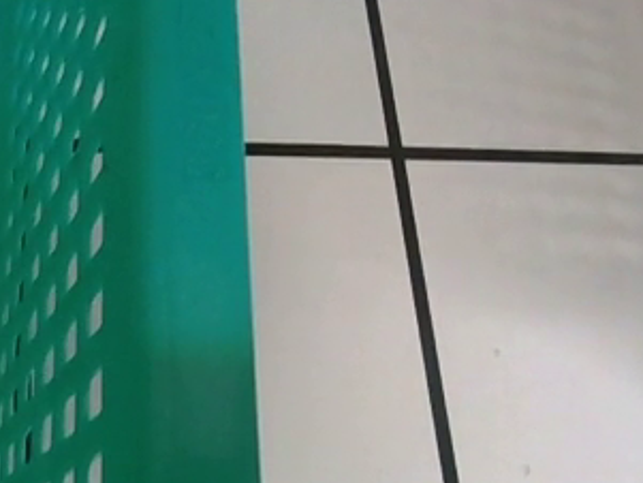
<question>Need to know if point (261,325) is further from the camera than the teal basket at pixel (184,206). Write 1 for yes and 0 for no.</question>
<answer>1</answer>
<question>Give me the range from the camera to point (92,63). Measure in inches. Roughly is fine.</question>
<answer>roughly 5 in</answer>
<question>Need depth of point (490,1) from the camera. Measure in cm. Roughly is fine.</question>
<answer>roughly 26 cm</answer>
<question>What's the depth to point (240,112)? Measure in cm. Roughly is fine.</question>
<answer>roughly 10 cm</answer>
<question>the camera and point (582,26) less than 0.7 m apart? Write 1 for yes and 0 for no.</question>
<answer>1</answer>
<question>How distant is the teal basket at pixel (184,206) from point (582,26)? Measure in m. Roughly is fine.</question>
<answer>roughly 0.21 m</answer>
